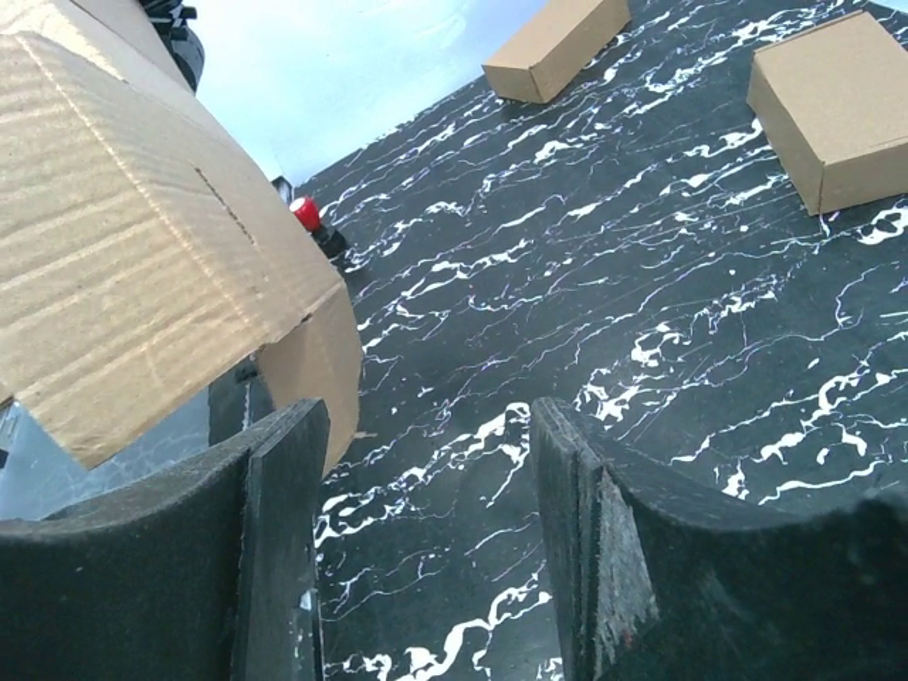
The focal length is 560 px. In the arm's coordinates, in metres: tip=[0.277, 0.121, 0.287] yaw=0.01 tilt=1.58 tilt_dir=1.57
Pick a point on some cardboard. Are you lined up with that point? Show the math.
Cardboard: at (156, 263)
Where the gripper would land if lowered vertically: (617, 633)
Offset right in the picture: about -0.069 m
Offset up in the picture: about 0.045 m
Picture right, in the arm's axes = (cos(yaw), sin(yaw)) = (cos(0.01), sin(0.01)) = (1.000, 0.010)
Picture up, in the arm's axes = (-sin(yaw), cos(yaw)) = (-0.010, 1.000)
Move = offset right * picture right + offset up * picture up = -0.069 * (1.000, 0.010) + 0.045 * (-0.010, 1.000) = (-0.069, 0.044) m
Goal = tip + move = (0.277, 0.121) + (-0.069, 0.044) = (0.208, 0.165) m
Length of the move = sqrt((-0.069)^2 + 0.044^2) = 0.082 m
Lined up (within 0.02 m)? 0.082 >= 0.02, so no
